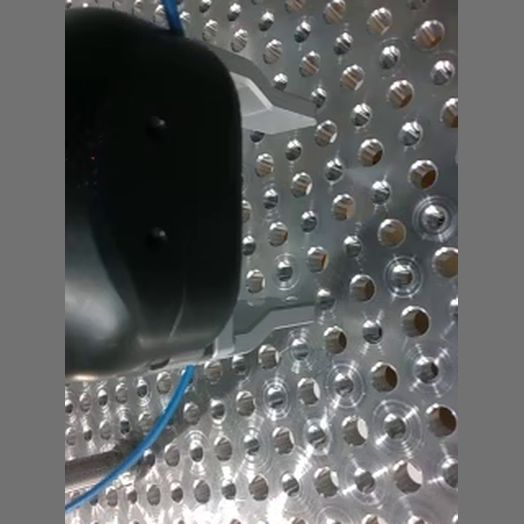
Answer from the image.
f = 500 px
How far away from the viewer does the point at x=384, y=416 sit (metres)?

The depth is 0.153 m.

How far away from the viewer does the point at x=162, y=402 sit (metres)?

Approximately 0.213 m.

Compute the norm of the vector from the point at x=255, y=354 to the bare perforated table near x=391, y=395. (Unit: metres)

Just about 0.054 m.

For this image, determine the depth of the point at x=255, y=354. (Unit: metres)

Close to 0.185 m.

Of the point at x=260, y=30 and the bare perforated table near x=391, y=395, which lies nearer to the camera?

The bare perforated table near x=391, y=395, it seems.

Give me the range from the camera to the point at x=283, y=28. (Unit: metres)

Its depth is about 0.191 m.

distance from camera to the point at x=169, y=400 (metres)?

It's about 0.210 m away.

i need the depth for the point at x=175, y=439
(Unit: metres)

The depth is 0.207 m.

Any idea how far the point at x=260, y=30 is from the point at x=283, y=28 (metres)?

Roughly 0.012 m in a straight line.

